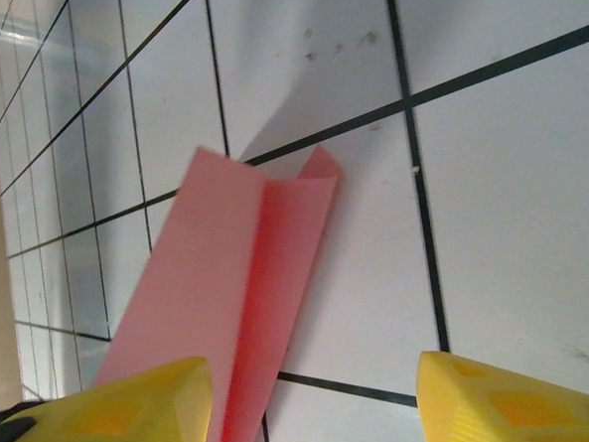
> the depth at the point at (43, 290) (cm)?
About 48.2 centimetres.
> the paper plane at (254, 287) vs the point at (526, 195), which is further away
The paper plane at (254, 287).
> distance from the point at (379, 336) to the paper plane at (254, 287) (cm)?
About 6.6 centimetres.
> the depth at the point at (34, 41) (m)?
About 0.433 metres.
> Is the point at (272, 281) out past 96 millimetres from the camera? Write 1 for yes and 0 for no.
1
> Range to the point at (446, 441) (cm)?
About 7.3 centimetres.
